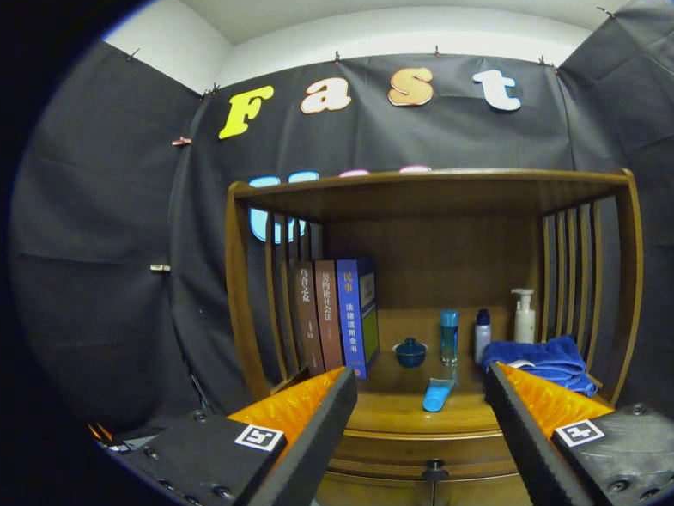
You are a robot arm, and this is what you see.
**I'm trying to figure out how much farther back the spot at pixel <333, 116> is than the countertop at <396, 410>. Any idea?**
Just about 712 mm.

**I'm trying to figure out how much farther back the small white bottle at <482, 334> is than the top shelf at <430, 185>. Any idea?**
Just about 163 mm.

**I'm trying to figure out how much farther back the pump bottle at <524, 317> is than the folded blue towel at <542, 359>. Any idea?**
Just about 142 mm.

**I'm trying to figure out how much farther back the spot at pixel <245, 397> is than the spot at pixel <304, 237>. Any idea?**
Just about 543 mm.

